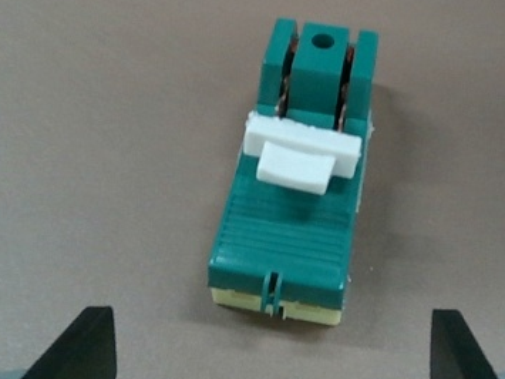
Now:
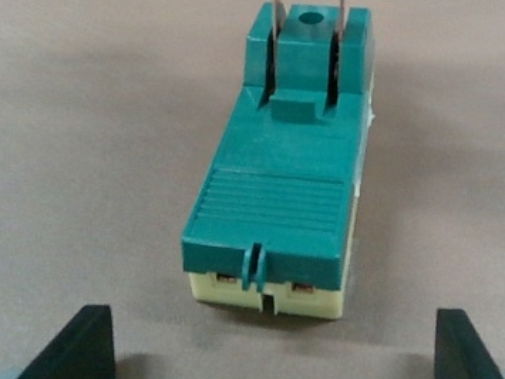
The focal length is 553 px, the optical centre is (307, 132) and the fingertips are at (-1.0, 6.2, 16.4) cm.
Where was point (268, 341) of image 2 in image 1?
[277, 342]
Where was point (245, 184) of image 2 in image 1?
[262, 212]
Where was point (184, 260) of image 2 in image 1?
[209, 278]
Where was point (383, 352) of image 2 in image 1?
[381, 352]
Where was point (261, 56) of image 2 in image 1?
[275, 78]
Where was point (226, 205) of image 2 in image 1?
[246, 233]
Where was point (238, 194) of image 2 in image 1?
[256, 222]
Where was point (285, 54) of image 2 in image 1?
[298, 79]
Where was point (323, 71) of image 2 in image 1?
[332, 96]
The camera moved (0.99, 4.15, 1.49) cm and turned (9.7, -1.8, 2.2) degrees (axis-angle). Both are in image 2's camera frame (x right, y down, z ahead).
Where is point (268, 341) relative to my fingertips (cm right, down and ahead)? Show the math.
In image 1: (277, 342)
Lens distortion: small
Corrected for the turn = (277, 342) rotated by (-9.7, 1.8, -2.2) degrees = (303, 458)
Shift in y = 458 − 341 = 117 px
Pixels from centre = 458 − 132 = 326 px
Depth = (focal length × move down − pixels from centre × move ahead) ÷ shift = (553 × 4.15 − 326 × 1.49) ÷ 117 = (2294.95 − 485.74) ÷ 117 = 1809.21 ÷ 117 = 15.5 cm
Right of the camera = (x − centre x) × depth ÷ focal length = (268 − 307) × 15.5 ÷ 553 = -1.1 cm
Down from the camera = (y − centre y) × depth ÷ focal length = (341 − 132) × 15.5 ÷ 553 = 5.9 cm
Offset = (right, down, depth) − fingertips = (-1.1, 5.9, 15.5) − (-1.0, 6.2, 16.4) = (-0.1, -0.3, -0.9) cm
Between the fingers? yes
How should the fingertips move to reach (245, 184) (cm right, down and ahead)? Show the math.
In image 1: (262, 212)
Lens distortion: small
Corrected for the turn = (262, 212) rotated by (-9.7, 1.8, -2.2) degrees = (283, 312)
Shift in y = 312 − 184 = 128 px
Pixels from centre = 312 − 132 = 180 px
Depth = (focal length × move down − pixels from centre × move ahead) ÷ shift = (553 × 4.15 − 180 × 1.49) ÷ 128 = (2294.95 − 268.2) ÷ 128 = 2026.75 ÷ 128 = 15.8 cm
Right of the camera = (x − centre x) × depth ÷ focal length = (245 − 307) × 15.8 ÷ 553 = -1.8 cm
Down from the camera = (y − centre y) × depth ÷ focal length = (184 − 132) × 15.8 ÷ 553 = 1.5 cm
Offset = (right, down, depth) − fingertips = (-1.8, 1.5, 15.8) − (-1.0, 6.2, 16.4) = (-0.8, -4.7, -0.6) cm
Between the fingers? no
